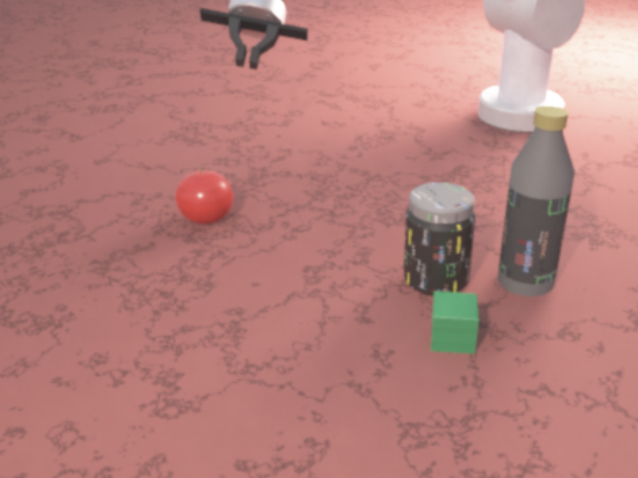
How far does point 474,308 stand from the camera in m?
0.576

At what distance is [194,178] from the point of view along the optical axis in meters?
0.777

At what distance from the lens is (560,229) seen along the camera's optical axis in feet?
2.034

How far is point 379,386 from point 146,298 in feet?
0.843

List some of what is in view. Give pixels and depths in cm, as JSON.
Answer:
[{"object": "cube", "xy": [454, 322], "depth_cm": 56.8}, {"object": "jar", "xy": [439, 237], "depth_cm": 61.9}, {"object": "bottle", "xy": [537, 207], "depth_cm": 60.4}]

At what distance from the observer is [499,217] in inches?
31.34

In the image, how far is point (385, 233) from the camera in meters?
0.771

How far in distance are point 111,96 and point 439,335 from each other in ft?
2.730

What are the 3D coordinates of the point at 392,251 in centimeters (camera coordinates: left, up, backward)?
(-8.1, -1.4, -73.7)

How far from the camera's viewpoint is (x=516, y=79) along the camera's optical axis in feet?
3.341

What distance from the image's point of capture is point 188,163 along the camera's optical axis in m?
0.953

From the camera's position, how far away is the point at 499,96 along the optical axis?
1.062 metres

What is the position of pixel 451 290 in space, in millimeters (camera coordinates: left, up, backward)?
(-131, -51, -651)

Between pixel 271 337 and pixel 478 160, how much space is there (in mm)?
469

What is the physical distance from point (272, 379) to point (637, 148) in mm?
704
